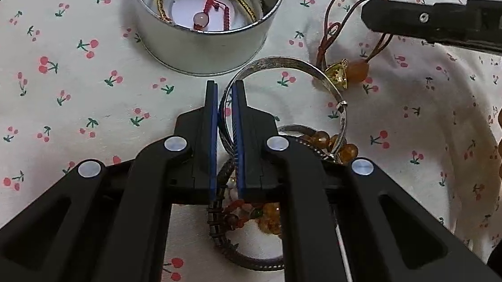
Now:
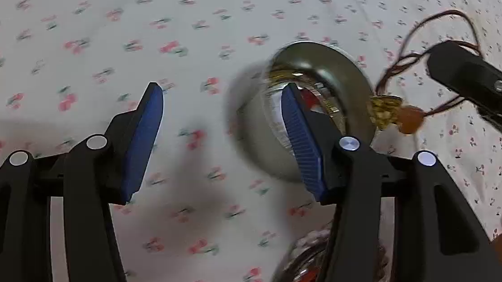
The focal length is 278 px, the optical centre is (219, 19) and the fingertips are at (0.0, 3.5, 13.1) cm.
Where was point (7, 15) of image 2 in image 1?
out of view
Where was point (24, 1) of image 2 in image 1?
out of view
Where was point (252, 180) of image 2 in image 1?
[156, 78]
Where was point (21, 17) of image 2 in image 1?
out of view
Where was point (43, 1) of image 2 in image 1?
out of view
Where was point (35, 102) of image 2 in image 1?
out of view
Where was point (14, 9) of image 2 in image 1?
out of view
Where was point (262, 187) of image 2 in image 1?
[167, 84]
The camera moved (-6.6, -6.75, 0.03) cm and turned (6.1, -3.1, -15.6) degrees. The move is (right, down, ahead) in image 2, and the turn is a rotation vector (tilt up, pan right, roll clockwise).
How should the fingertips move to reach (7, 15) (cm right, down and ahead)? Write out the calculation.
Match in image 1: out of view, so can't triangulate
Depth by eye ≈ 18.8 cm
Right of the camera ≈ -18.3 cm
Down from the camera ≈ -0.4 cm
From the fingertips = (right, down, depth) − fingertips = (-18.3, -0.4, 18.8) − (0.0, 3.5, 13.1) = (-18.3, -3.9, 5.7) cm
Between the fingers? no
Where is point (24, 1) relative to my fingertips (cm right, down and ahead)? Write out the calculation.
Match in image 1: out of view, so can't triangulate
Depth by eye ≈ 20.0 cm
Right of the camera ≈ -17.2 cm
Down from the camera ≈ -1.7 cm
From the fingertips = (right, down, depth) − fingertips = (-17.2, -1.7, 20.0) − (0.0, 3.5, 13.1) = (-17.2, -5.2, 6.9) cm
Between the fingers? no
